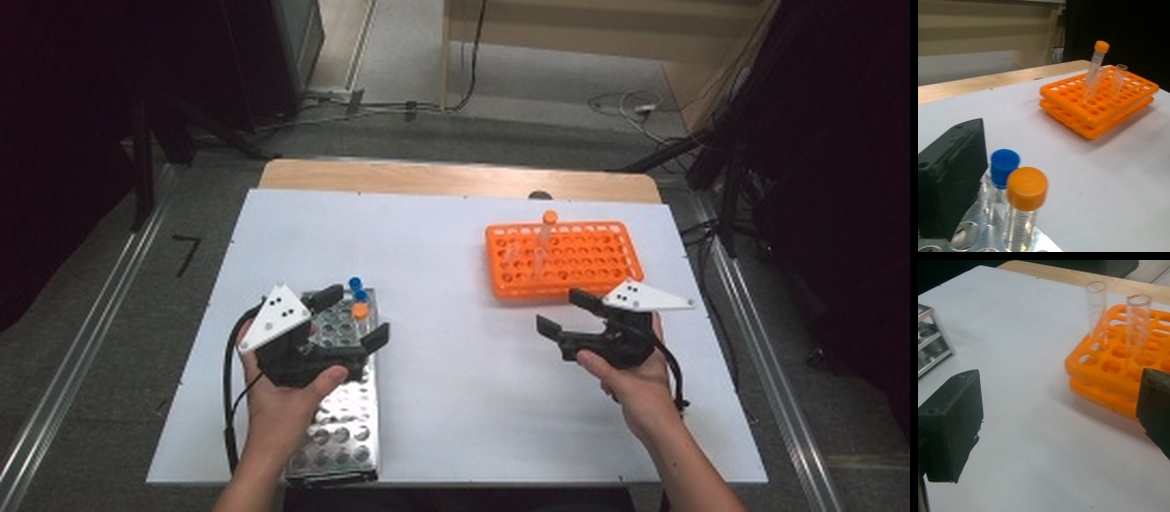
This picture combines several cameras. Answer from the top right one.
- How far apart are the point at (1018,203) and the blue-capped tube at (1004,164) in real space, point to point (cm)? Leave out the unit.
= 2.6
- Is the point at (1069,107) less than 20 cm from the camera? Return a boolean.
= false
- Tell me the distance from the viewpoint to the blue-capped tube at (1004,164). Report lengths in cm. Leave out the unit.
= 13.1
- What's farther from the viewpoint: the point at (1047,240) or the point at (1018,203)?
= point at (1047,240)
